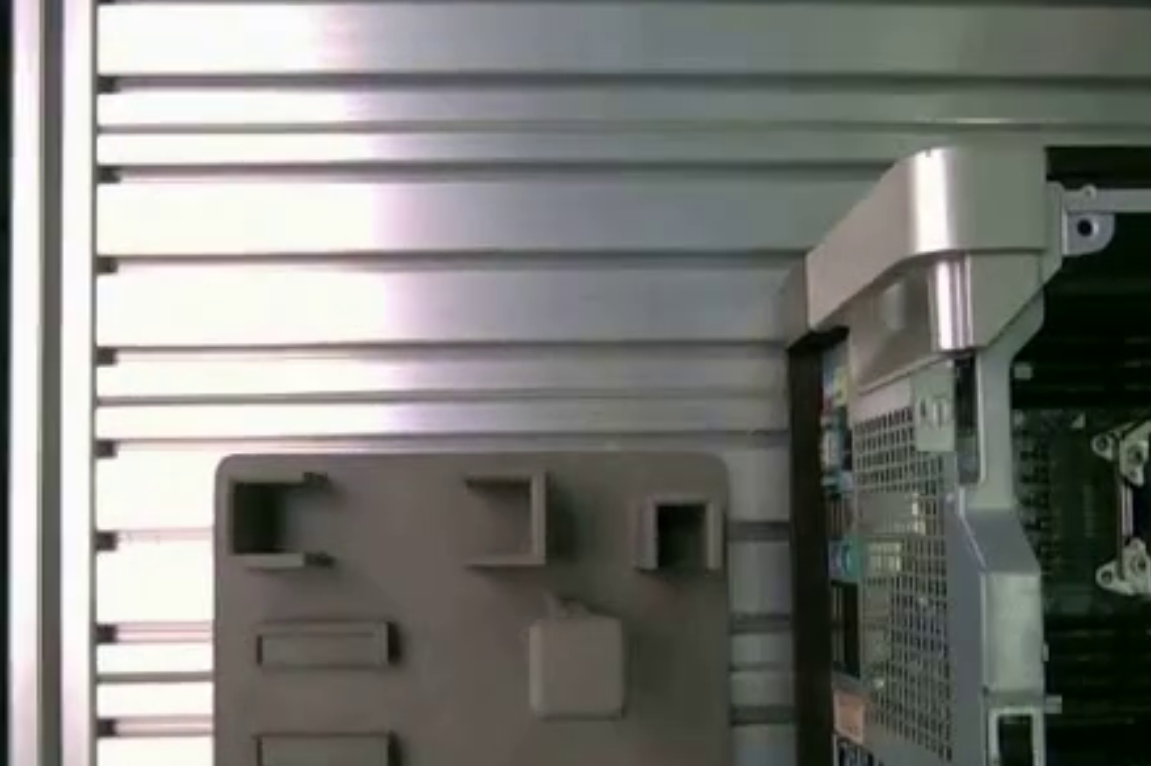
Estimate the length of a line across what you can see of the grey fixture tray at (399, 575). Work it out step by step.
Real span ≈ 21.9 cm
Edge pixels: (213, 705), (730, 699)
Span in pixels = √((730 - 213)² + (705 - 699)²) = 517 px
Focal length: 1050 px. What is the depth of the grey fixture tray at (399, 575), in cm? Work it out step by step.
Distance from the camera = focal length · real span / span in pixels = 1050 · 21.9 / 517 = 44.5 cm
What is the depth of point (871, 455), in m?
0.378
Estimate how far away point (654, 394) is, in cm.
45.5
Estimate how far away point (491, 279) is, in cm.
45.4
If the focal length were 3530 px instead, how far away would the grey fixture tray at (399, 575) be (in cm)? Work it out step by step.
Distance from the camera = focal length · real span / span in pixels = 3530 · 21.9 / 517 = 149.5 cm
